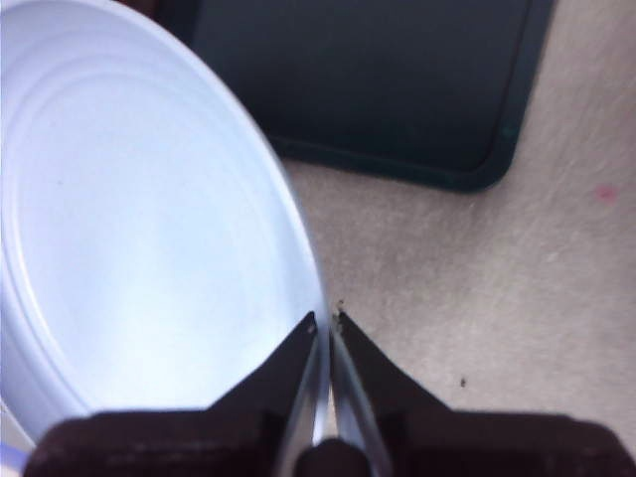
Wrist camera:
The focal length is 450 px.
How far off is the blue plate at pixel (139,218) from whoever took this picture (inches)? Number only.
6.8
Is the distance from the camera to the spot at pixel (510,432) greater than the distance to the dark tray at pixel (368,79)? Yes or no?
no
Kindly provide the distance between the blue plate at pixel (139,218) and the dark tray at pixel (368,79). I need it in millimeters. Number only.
179
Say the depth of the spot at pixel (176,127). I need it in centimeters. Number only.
15.0
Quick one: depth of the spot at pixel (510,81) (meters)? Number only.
0.264
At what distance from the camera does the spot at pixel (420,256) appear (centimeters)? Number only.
27.7
